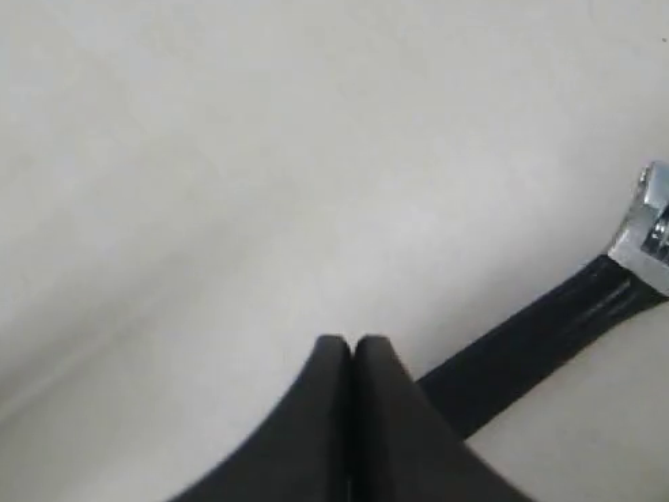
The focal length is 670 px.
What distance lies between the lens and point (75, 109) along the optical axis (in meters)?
0.251

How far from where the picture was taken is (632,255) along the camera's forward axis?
20.7cm

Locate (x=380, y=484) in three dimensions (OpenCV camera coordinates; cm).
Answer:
(0.5, 2.5, 7.3)

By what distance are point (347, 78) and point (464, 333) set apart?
0.318 ft

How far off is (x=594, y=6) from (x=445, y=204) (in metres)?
0.082

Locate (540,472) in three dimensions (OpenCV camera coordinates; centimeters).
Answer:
(6.5, 6.9, 21.6)

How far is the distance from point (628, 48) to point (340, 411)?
0.182 metres

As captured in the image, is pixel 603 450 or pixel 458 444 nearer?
pixel 458 444

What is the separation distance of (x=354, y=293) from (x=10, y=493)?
0.144 m

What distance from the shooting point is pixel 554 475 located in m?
0.215

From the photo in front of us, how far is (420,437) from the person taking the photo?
0.274 feet

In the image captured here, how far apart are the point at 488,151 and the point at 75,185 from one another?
151 mm

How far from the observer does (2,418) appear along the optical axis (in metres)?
0.250

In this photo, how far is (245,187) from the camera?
0.784 ft

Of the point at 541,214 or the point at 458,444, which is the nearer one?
the point at 458,444

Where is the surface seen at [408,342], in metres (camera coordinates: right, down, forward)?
(0.025, 0.030, 0.226)

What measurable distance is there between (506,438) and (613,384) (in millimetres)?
38

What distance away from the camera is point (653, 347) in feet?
0.697

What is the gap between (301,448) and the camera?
0.261ft

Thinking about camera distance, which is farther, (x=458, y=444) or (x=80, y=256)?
(x=80, y=256)

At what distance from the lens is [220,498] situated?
0.067 meters
